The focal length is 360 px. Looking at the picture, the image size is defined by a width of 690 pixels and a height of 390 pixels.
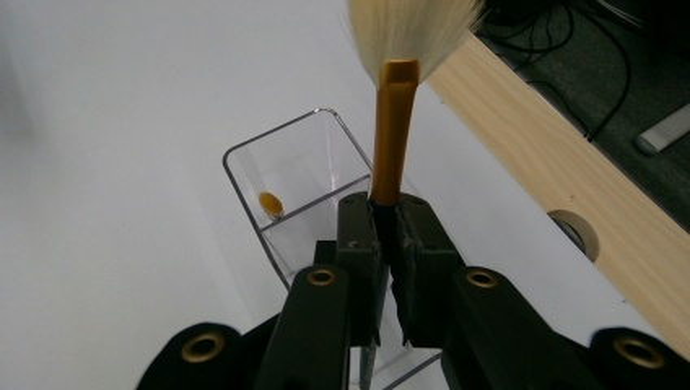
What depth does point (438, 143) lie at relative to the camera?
0.30 m

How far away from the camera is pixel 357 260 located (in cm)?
7.8

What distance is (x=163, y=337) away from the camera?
232 mm

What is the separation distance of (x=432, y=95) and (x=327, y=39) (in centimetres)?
11.6

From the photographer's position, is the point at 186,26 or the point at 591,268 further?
the point at 186,26

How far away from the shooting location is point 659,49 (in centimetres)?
137.8

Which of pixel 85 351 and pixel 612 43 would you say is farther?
pixel 612 43

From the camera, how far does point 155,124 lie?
0.30 m

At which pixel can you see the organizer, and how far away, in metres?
[285,163], 0.185 metres

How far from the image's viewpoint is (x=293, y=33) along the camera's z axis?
348 mm

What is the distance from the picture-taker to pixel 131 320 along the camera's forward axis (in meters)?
0.24

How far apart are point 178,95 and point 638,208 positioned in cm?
41.2

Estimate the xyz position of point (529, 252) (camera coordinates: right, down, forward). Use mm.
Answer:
(135, 42, 257)

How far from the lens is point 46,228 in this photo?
10.45 inches

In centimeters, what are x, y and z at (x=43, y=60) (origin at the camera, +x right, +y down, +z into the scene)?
(-28.8, -12.8, 33.6)

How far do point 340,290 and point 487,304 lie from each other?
27mm

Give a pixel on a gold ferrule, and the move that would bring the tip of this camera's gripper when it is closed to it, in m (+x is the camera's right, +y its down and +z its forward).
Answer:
[394, 122], offset (0.003, -0.024, -0.028)

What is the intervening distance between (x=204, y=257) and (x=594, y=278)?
27.9cm

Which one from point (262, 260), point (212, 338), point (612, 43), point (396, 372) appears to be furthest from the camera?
point (612, 43)
